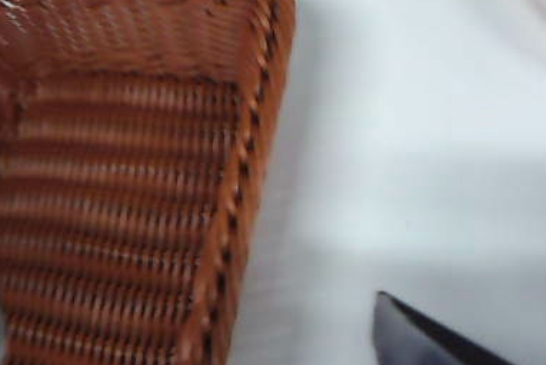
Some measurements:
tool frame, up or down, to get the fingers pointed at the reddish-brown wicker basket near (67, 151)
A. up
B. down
B
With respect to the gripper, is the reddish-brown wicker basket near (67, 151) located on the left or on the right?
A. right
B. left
B
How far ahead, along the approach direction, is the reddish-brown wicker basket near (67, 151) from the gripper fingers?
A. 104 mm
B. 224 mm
B
